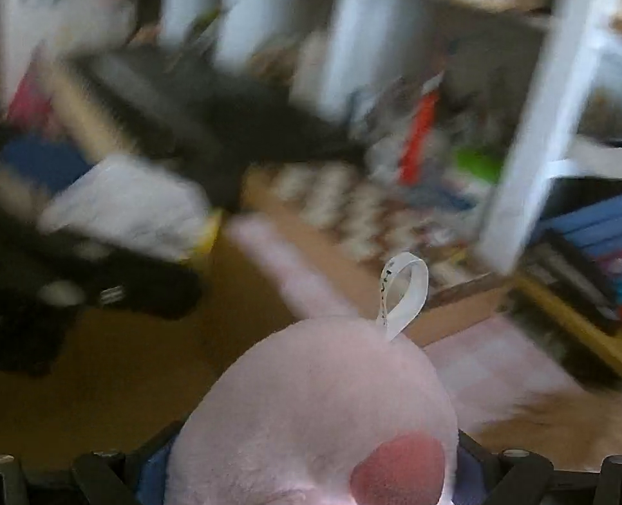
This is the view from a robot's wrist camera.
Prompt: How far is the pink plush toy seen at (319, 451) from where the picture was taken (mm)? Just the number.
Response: 91

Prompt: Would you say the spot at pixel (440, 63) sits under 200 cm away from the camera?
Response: yes

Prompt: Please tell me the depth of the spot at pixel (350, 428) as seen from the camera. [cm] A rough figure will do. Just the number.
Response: 9

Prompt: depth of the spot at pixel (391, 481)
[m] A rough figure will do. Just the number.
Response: 0.09

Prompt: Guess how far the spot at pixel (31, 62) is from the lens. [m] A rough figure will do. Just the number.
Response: 1.99

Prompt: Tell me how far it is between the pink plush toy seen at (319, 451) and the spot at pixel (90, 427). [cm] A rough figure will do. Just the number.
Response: 24

